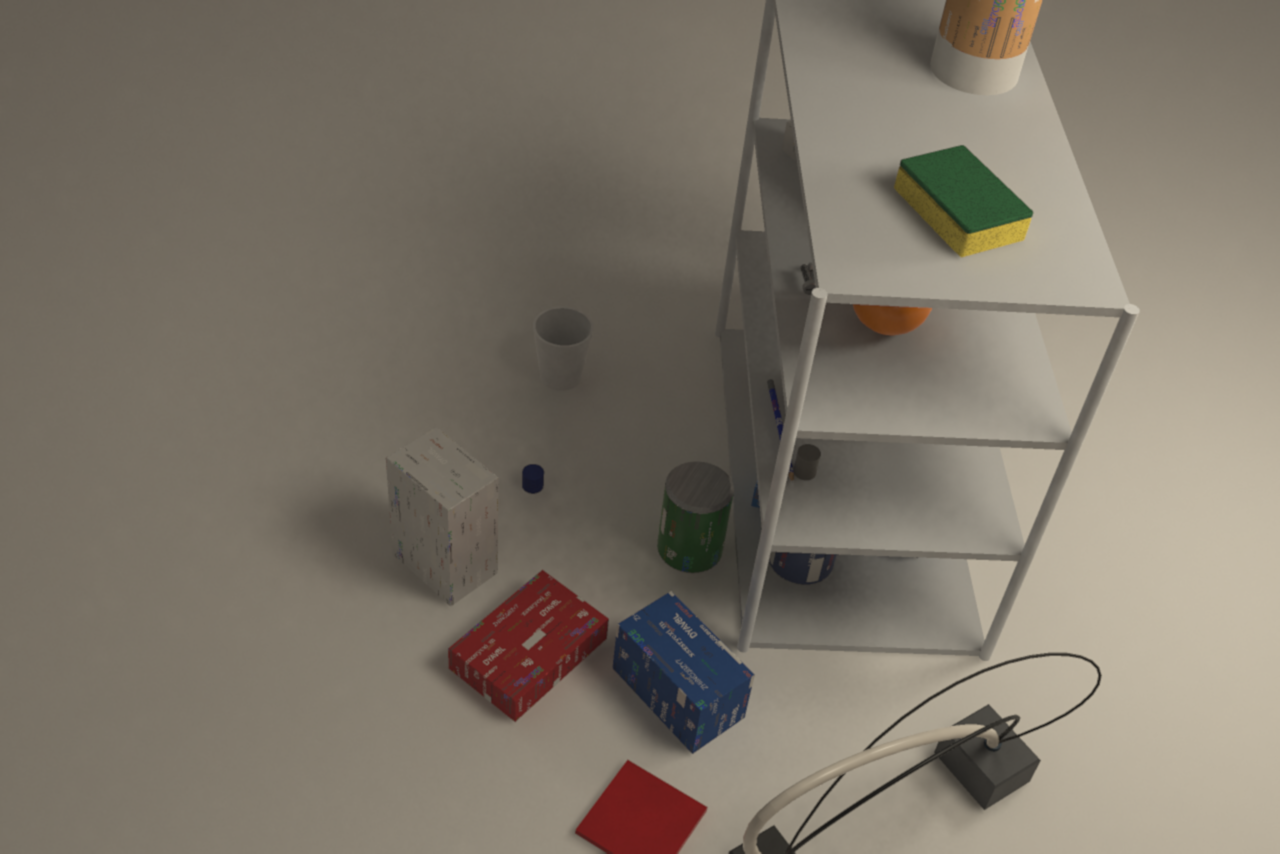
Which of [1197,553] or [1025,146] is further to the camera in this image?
[1197,553]

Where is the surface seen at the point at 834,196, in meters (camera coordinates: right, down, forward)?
(0.172, -0.203, 1.269)

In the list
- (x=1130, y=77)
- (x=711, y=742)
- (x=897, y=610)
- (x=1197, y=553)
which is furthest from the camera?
(x=1130, y=77)

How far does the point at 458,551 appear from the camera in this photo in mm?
1481

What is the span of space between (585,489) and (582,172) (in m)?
0.619

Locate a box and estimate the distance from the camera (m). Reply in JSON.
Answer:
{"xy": [682, 671], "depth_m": 1.405}

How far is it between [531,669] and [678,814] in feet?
0.672

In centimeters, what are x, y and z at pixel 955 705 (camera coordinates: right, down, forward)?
(32.8, 29.0, 149.6)

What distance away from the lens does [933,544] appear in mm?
1421

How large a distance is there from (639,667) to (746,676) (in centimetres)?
11.0

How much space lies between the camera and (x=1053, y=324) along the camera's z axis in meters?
1.938

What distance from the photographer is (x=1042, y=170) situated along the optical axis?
132.2 cm

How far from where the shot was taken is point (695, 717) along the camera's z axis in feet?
4.558

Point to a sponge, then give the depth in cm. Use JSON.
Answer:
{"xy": [963, 200], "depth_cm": 122.5}

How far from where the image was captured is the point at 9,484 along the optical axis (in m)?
1.605

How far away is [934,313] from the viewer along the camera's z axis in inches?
55.83

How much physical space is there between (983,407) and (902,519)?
6.56 inches

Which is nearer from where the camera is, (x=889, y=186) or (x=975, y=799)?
(x=889, y=186)

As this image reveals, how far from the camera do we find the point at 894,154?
4.335 ft
